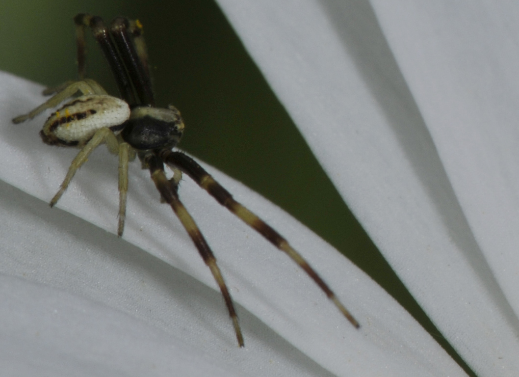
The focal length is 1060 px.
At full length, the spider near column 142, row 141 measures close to 0.01 m.
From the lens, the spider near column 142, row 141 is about 0.03 m away.
